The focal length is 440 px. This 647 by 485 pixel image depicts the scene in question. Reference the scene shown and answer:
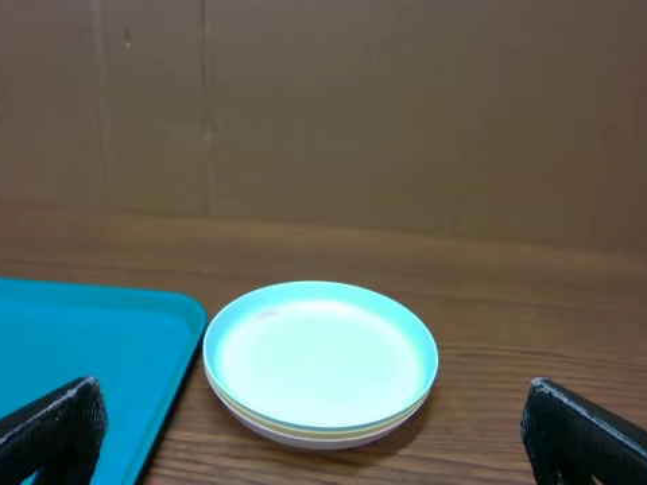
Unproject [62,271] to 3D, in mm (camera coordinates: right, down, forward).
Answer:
(-291, 32, 477)

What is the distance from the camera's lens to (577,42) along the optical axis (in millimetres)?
532

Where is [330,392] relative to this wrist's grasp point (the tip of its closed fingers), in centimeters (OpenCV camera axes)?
(0.8, 8.1, 24.0)

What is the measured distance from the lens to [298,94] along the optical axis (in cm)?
57.0

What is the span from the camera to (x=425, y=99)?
1.859 feet

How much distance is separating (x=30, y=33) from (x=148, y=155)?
0.209 meters

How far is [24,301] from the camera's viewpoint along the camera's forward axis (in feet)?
1.366

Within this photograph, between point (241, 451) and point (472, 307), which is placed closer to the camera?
point (241, 451)

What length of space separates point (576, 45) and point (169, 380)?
23.03 inches

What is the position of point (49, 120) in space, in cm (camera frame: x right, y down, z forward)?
(-38.3, -17.0, 59.5)

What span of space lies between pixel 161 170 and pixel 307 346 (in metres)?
0.376

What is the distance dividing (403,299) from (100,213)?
44.9 centimetres

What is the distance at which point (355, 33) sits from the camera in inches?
21.17

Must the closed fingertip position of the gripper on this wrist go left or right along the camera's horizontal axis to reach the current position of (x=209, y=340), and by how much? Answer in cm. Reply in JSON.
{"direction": "left", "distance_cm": 8.8}

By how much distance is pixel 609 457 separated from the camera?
7.0 cm

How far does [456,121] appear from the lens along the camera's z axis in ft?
1.890

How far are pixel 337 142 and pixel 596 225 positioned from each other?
1.266 ft

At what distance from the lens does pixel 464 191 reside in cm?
61.4

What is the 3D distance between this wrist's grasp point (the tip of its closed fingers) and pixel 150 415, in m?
0.261

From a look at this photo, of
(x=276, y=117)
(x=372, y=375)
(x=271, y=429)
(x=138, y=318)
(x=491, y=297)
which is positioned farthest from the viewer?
(x=276, y=117)

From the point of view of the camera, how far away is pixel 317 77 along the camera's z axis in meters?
0.560

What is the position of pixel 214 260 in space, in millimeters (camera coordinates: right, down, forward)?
(-131, 22, 523)

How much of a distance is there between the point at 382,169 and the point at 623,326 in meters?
0.331

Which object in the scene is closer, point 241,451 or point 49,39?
point 241,451

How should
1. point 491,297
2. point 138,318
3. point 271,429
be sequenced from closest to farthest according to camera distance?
point 271,429, point 138,318, point 491,297

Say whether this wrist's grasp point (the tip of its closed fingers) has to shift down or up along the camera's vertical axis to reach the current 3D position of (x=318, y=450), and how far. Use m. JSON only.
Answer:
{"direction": "down", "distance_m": 0.106}

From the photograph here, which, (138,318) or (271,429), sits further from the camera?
(138,318)
